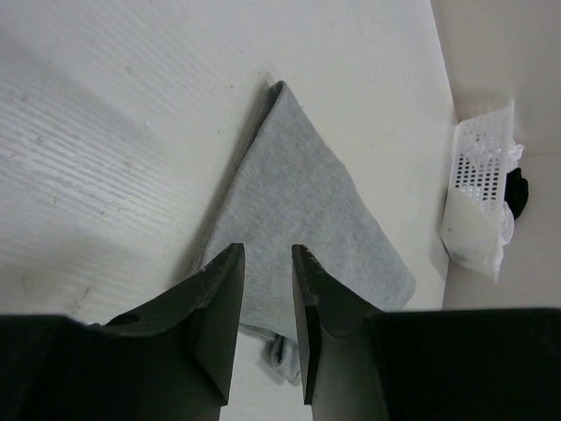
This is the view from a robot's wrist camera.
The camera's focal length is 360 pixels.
the camera and the spot at (280, 340) more than 20 cm apart? Write 1 for yes and 0 for no.
1
Depth check: is the spot at (46, 272) in front of the spot at (275, 0) from the camera's point of view? Write 1 for yes and 0 for no.
1
Is the camera more than 10 cm away from the spot at (317, 9)? Write 1 for yes and 0 for no.
1
What's the camera depth reading for the spot at (87, 172)? In cm, please.
15.0
closer to camera: the spot at (427, 162) or the spot at (68, 17)?
spot at (68, 17)
Give me the direct distance from the spot at (87, 172) to the spot at (68, 17). In cm, please.
6.0
